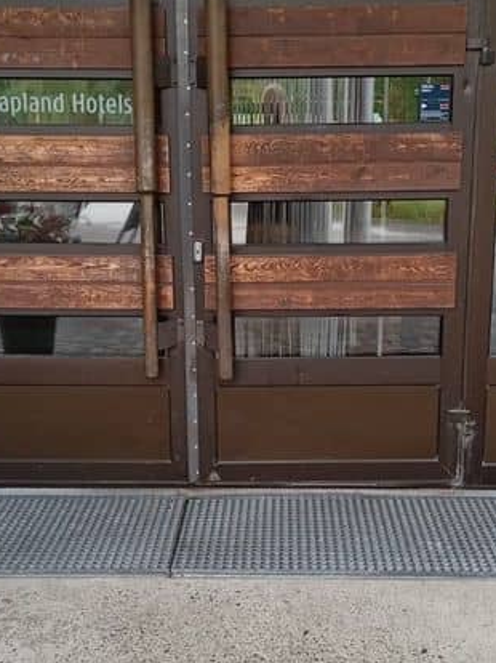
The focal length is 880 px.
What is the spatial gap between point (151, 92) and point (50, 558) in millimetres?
1783

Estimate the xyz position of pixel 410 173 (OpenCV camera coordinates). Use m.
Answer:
(0.64, -0.62, 3.46)

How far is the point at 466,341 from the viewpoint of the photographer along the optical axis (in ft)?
11.8

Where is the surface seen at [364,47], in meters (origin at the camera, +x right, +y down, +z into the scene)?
(0.44, -1.08, 3.38)

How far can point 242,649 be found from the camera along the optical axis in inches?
105

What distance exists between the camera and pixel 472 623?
9.11 feet

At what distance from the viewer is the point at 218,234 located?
3487 millimetres

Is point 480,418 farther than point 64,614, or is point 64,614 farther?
point 480,418

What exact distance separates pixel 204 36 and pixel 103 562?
2.01 m

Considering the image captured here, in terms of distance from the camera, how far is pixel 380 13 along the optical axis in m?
3.37

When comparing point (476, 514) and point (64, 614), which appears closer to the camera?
point (64, 614)

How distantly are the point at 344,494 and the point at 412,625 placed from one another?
3.14 feet

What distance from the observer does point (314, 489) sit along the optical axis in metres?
3.73

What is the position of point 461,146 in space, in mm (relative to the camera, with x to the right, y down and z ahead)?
(837, -721, 3437)

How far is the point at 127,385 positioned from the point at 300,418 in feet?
2.42

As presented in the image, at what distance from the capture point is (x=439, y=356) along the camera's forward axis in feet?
11.9

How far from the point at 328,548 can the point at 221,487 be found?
2.23ft

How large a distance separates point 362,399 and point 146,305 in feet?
3.20

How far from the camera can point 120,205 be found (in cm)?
358

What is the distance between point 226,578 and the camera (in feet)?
10.1

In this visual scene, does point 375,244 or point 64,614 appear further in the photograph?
point 375,244
